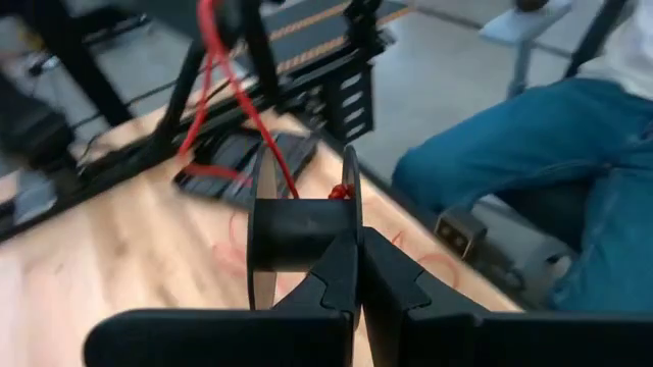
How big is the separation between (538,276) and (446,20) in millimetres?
2067

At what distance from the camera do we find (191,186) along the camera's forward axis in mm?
508

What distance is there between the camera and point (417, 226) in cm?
41.8

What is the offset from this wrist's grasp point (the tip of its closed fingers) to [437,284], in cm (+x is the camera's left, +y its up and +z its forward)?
(-1.2, -0.1, -4.3)

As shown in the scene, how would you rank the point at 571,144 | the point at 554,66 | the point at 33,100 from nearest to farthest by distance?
the point at 33,100
the point at 571,144
the point at 554,66

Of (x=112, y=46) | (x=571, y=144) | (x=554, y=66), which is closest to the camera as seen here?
(x=571, y=144)

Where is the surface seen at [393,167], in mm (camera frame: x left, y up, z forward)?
(-291, 87, 1507)

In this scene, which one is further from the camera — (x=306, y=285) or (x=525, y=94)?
(x=525, y=94)

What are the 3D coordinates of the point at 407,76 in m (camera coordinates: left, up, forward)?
(-0.473, 0.663, 1.991)

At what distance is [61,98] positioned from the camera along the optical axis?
2328 mm

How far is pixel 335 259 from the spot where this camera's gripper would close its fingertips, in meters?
0.032

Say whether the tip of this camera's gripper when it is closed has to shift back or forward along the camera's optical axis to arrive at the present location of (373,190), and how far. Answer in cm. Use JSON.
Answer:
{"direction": "forward", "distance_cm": 36.0}

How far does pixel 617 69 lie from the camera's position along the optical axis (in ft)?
2.244

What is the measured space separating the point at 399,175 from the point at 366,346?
375 millimetres

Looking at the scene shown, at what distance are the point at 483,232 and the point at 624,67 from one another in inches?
24.83

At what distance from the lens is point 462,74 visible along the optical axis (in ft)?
6.345

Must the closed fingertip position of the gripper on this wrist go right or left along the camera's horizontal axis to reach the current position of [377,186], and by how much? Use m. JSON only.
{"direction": "right", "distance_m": 0.058}

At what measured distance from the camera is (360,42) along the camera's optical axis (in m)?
0.697

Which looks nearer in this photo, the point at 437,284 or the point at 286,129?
the point at 437,284

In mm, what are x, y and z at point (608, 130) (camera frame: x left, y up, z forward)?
(-550, 110, 644)

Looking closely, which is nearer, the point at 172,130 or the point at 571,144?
the point at 172,130

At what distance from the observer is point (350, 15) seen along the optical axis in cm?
66.8

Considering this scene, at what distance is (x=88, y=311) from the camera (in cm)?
39.9

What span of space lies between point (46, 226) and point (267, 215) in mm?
573

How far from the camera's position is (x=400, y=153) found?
156.4 centimetres

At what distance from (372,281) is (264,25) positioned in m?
0.554

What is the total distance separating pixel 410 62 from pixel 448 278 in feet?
6.545
